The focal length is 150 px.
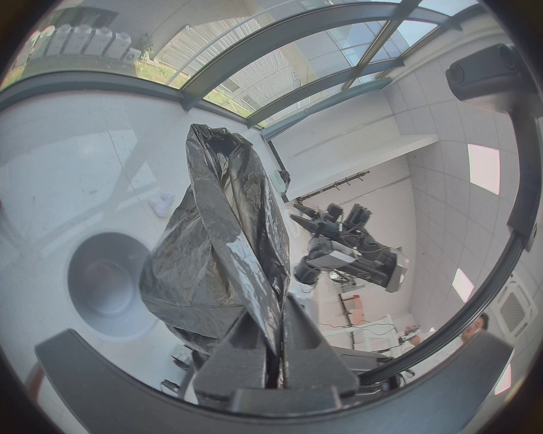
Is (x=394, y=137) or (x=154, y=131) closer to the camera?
(x=154, y=131)

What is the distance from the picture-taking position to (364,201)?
314.2cm

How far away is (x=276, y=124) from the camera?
9.001 ft

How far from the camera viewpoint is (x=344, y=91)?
2125 mm

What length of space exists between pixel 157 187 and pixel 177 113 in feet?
2.141

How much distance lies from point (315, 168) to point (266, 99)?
5.912 feet

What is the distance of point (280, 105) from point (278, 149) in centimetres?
130.1

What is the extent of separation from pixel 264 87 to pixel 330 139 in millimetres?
1949

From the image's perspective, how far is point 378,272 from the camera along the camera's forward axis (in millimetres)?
399

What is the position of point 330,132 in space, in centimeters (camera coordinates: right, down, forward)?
(126.1, -178.9, 278.0)

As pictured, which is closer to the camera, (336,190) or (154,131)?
(154,131)

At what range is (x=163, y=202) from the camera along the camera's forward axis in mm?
539

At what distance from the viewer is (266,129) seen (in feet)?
9.271

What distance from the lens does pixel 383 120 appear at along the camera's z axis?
230.3 centimetres

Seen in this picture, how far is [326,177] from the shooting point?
2.277 metres

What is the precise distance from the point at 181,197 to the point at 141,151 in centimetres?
30.8

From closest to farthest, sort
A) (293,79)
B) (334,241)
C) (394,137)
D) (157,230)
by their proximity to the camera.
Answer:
1. (334,241)
2. (157,230)
3. (293,79)
4. (394,137)

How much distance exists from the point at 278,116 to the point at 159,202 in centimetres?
288.4

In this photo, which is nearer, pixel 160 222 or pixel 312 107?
pixel 160 222

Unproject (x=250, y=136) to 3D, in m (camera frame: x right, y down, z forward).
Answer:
(-0.327, -1.257, 2.156)

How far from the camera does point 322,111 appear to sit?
2.660m

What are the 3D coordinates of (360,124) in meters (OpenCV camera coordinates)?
(1.858, -1.913, 2.499)

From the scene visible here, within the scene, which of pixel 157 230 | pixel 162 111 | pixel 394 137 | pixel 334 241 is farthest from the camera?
pixel 394 137
